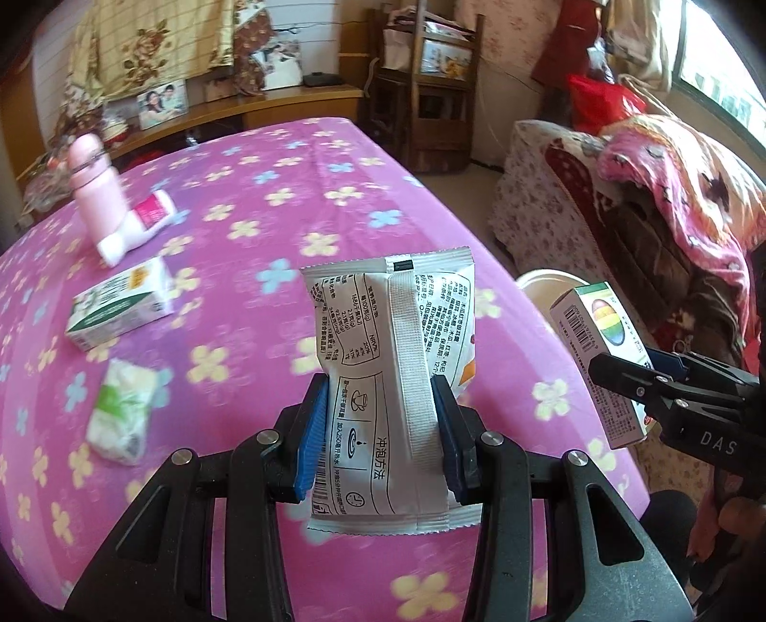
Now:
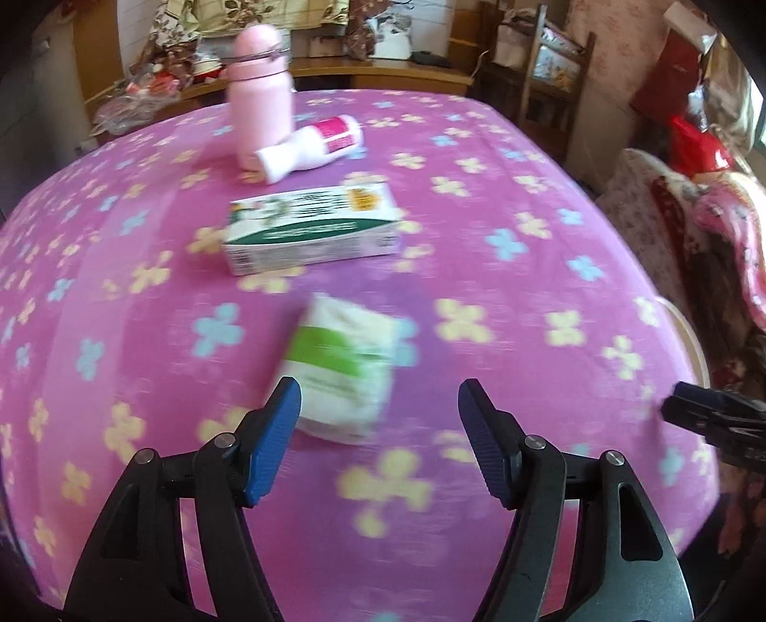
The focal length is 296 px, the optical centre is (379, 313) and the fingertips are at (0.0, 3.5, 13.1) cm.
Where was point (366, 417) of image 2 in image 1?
[123, 445]
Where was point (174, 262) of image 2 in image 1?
[58, 344]
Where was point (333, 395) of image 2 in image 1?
[107, 430]
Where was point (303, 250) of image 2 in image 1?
[109, 327]
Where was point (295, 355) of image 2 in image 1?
[96, 405]
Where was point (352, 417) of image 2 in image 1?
[117, 445]
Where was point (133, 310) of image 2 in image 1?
[40, 383]
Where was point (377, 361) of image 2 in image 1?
[135, 405]
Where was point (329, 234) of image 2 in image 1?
[116, 312]
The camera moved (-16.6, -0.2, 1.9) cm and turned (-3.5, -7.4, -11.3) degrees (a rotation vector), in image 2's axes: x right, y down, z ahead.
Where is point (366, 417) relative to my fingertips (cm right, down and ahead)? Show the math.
Same point in image 1: (123, 445)
Lens distortion: too large to triangulate
Depth by eye ≈ 13.8 cm
Right of the camera ≈ -0.7 cm
Down from the camera ≈ 5.1 cm
Offset = (right, down, depth) - fingertips = (-0.7, 5.1, 13.8) - (0.0, 3.5, 13.1) = (-0.7, 1.6, 0.7) cm
Between the fingers? maybe
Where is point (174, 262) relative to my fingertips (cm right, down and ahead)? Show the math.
Same point in image 1: (58, 344)
Lens distortion: too large to triangulate
Depth by eye ≈ 20.4 cm
Right of the camera ≈ -17.4 cm
Down from the camera ≈ -4.3 cm
Offset = (right, down, depth) - fingertips = (-17.4, -4.3, 20.4) - (0.0, 3.5, 13.1) = (-17.4, -7.8, 7.3) cm
Between the fingers? no
